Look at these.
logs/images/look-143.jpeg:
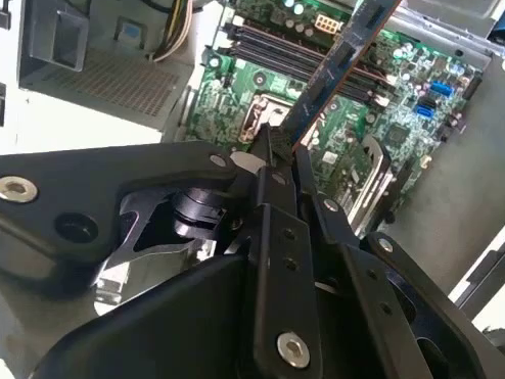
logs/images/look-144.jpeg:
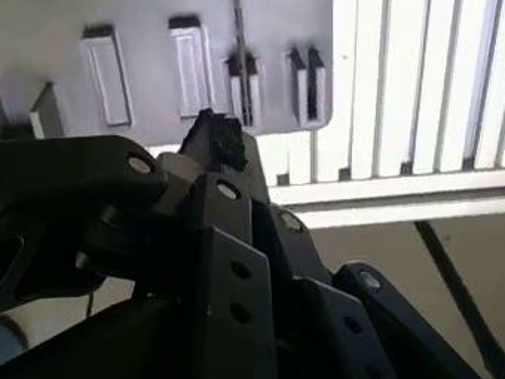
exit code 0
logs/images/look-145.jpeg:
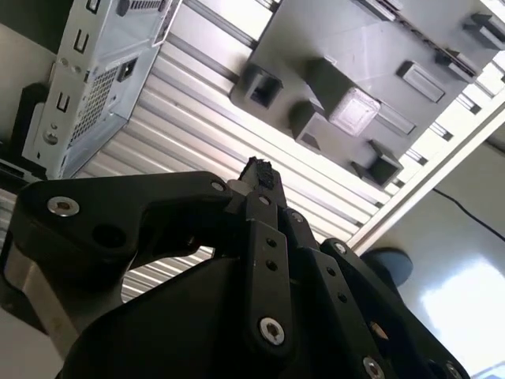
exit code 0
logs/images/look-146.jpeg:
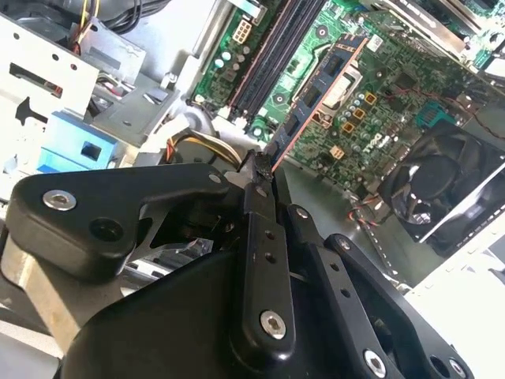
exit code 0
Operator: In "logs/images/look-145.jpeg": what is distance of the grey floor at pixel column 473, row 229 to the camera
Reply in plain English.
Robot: 151.9 centimeters.
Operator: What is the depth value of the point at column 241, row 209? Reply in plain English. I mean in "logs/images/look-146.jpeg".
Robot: I'd estimate 11.1 centimeters.
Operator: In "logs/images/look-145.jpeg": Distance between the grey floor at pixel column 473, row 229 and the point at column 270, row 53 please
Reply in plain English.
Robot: Somewhere around 164.2 centimeters.
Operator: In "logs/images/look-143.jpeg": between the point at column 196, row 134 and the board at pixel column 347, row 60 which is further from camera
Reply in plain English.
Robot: The farther one is the point at column 196, row 134.
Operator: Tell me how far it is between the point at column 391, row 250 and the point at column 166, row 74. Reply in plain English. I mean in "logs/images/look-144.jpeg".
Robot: About 122.5 centimeters, straight-line.
